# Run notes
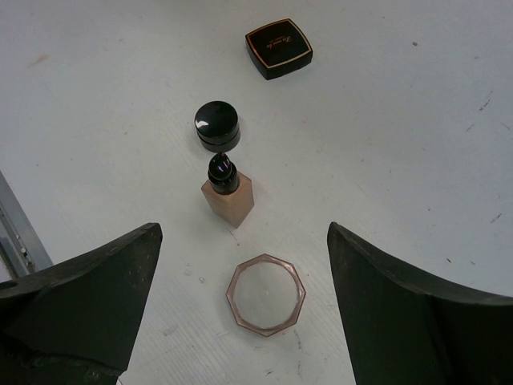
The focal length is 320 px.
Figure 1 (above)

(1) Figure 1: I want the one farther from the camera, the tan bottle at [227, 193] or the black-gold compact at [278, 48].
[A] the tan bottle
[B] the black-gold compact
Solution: B
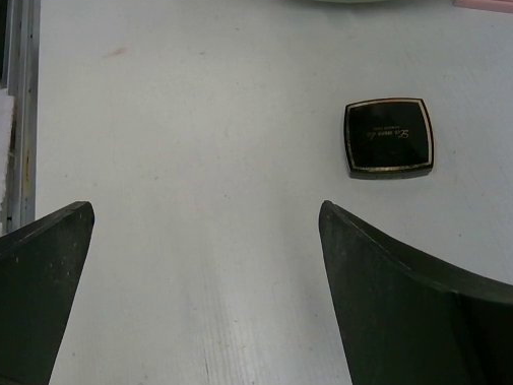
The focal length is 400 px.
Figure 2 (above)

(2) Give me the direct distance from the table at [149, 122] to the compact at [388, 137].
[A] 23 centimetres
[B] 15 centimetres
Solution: A
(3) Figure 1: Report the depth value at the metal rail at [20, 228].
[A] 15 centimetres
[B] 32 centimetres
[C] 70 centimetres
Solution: B
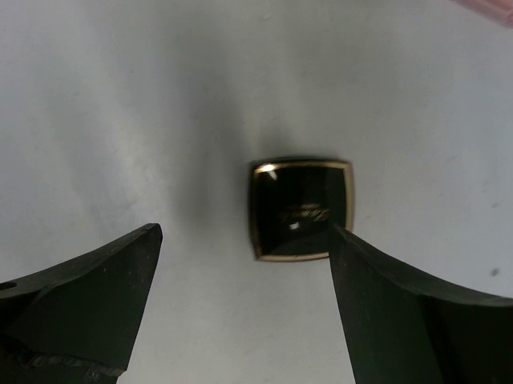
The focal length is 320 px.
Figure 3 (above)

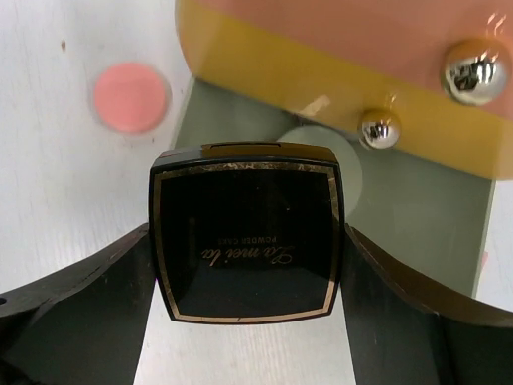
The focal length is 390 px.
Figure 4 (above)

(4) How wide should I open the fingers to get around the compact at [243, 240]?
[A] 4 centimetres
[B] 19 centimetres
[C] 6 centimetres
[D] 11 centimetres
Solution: C
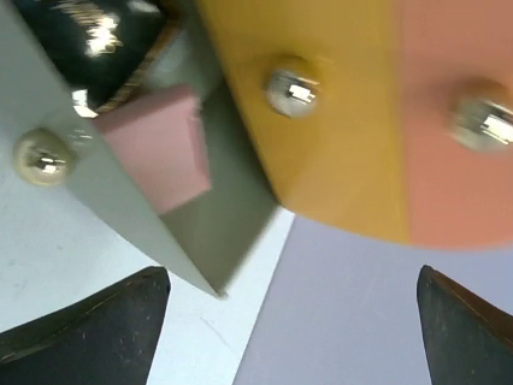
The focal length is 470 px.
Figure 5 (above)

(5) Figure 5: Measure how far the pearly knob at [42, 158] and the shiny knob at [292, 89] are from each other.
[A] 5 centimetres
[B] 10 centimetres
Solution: B
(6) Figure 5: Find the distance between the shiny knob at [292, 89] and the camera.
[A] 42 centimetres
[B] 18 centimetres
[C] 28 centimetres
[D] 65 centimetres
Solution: B
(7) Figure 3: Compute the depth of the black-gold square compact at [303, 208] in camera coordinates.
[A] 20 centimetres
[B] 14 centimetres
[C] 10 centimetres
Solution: A
